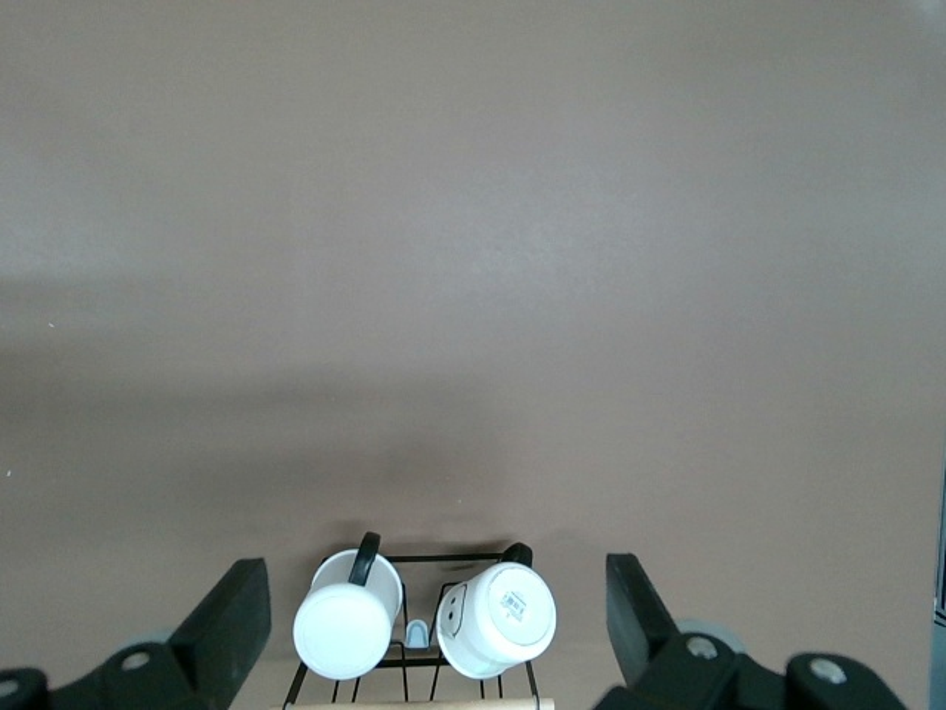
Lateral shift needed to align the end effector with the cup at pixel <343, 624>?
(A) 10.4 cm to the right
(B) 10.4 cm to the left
(B) 10.4 cm to the left
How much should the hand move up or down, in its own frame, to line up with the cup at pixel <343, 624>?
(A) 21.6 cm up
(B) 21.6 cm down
(B) 21.6 cm down
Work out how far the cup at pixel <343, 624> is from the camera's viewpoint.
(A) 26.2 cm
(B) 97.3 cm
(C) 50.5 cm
(C) 50.5 cm
